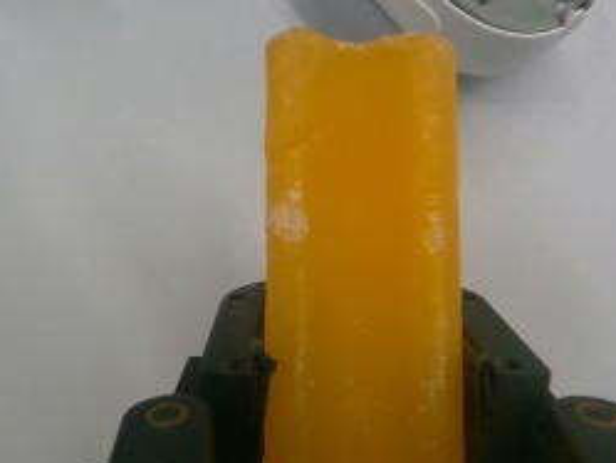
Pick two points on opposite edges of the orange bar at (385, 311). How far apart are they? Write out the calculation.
True size ≈ 3.0 cm
Edges: (265, 311), (458, 311)
Apparent size = 458 − 265 = 193 px
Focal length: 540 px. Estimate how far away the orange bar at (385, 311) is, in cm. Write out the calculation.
Distance = focal length × true size / apparent size = 540 × 3.0 / 193 = 8.4 cm
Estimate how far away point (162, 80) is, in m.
0.240
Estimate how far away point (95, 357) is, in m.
0.212
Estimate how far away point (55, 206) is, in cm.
22.5
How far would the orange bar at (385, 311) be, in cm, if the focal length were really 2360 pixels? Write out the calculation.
Distance = focal length × true size / apparent size = 2360 × 3.0 / 193 = 36.7 cm
